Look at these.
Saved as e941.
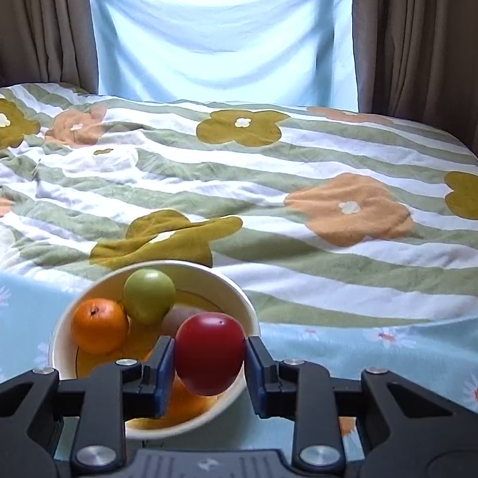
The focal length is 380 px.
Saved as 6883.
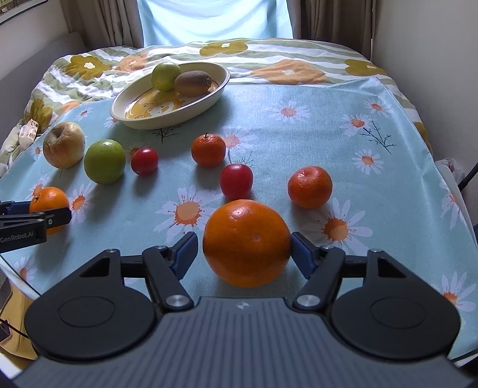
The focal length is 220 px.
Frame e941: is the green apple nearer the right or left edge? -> Left.
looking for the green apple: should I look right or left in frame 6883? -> Left.
